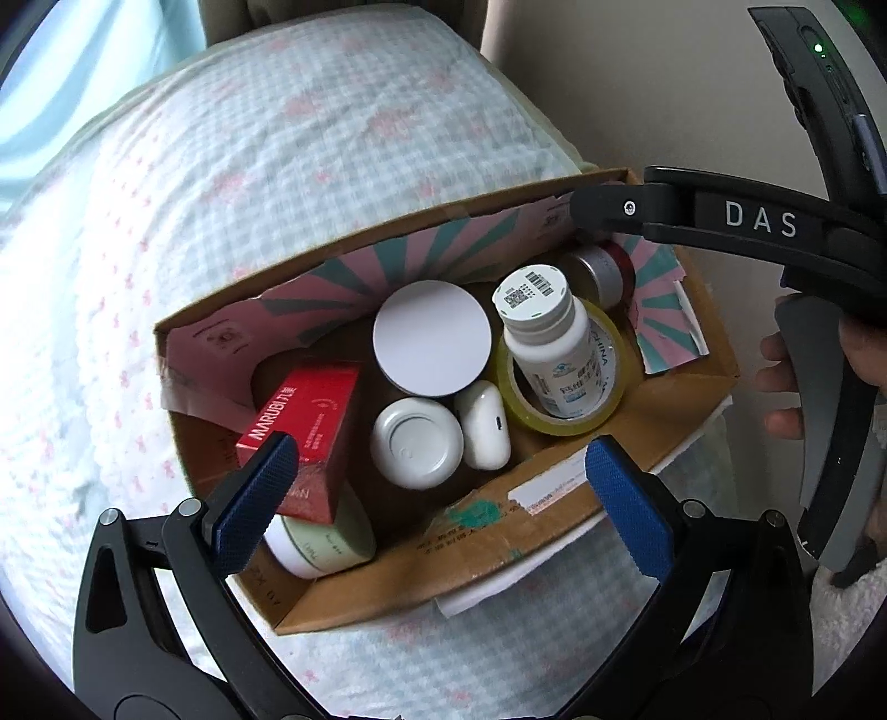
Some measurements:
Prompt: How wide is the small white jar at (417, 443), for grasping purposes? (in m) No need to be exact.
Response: 0.05 m

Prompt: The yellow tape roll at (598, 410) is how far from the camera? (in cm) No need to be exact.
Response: 21 cm

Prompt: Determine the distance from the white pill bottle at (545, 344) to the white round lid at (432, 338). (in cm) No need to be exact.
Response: 6 cm

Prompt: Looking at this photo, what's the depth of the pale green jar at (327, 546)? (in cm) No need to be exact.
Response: 15 cm

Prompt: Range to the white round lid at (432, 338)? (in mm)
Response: 194 mm

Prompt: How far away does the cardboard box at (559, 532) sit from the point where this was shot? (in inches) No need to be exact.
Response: 5 in

